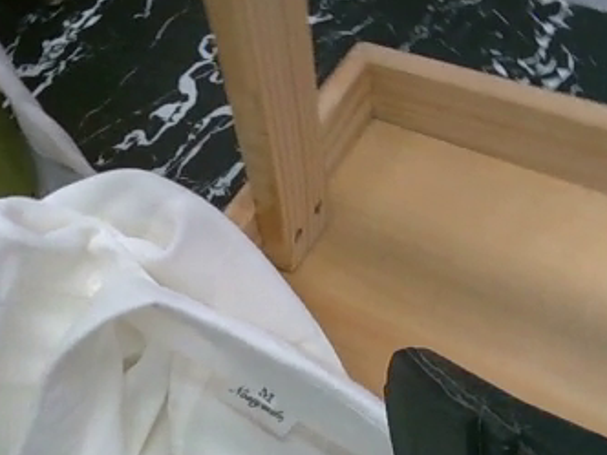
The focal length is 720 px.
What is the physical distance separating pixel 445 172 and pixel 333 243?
0.080 meters

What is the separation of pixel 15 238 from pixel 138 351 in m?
0.068

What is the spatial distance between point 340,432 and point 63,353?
108 millimetres

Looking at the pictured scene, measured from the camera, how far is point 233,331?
0.826 feet

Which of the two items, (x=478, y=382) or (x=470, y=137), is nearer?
(x=478, y=382)

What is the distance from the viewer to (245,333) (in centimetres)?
25.3

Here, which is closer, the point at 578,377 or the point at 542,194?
the point at 578,377

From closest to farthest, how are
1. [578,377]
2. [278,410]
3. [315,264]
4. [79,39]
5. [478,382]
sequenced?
[478,382], [278,410], [578,377], [315,264], [79,39]

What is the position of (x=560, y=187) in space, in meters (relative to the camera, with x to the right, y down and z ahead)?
(0.142, -0.022, 0.422)

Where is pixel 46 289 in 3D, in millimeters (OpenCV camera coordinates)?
(-95, 23, 256)

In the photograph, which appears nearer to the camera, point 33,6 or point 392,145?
point 392,145

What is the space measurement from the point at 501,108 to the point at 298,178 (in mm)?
125

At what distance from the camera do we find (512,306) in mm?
382

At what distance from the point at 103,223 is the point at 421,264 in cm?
18.8

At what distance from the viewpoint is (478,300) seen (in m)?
0.386

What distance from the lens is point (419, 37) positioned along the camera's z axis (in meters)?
0.521

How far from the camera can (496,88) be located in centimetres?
41.1

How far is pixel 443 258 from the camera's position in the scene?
0.404m

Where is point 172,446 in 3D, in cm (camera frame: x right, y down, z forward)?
(-5.2, 8.8, 28.0)

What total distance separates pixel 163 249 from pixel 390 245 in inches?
6.41

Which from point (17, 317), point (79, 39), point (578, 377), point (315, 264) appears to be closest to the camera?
point (17, 317)

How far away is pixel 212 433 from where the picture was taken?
0.284 m

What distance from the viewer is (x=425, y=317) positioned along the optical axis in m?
0.384
